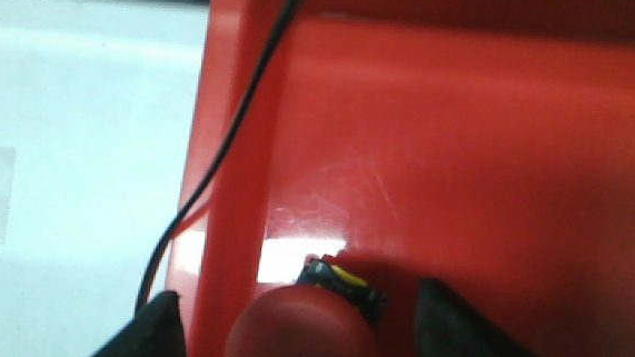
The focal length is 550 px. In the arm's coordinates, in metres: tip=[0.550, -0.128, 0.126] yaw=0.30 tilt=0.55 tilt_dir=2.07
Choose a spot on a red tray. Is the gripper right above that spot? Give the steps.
Red tray: at (452, 132)
Where the gripper would land: (316, 322)
Offset right in the image ≈ 0.045 m
Offset up in the image ≈ 0.062 m
Image right, in the arm's axes = (cos(yaw), sin(yaw)) = (cos(0.30), sin(0.30)) = (0.955, 0.296)
Image up, in the arm's axes = (-sin(yaw), cos(yaw)) = (-0.296, 0.955)
Move = offset right × image right + offset up × image up = 0.045 × (0.955, 0.296) + 0.062 × (-0.296, 0.955) = (0.025, 0.073) m
Target = tip + move = (0.550, -0.128) + (0.025, 0.073) = (0.575, -0.055) m
Distance to move = √(0.025² + 0.073²) = 0.077 m
Lined up (within 0.02 m)? 0.077 ≥ 0.02, so no
